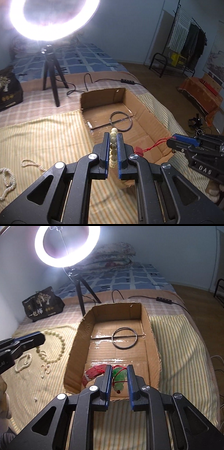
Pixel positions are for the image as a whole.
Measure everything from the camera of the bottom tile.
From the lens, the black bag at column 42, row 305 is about 44.0 centimetres away.
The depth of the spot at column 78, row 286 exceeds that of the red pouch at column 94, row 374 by 19.1 centimetres.
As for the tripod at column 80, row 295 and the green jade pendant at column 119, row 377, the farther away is the tripod.
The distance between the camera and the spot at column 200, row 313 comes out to 80.4 centimetres.
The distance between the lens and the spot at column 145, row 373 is 21.3 centimetres.
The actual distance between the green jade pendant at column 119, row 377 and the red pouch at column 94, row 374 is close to 7.0 centimetres.
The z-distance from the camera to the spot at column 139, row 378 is 9.2 centimetres.
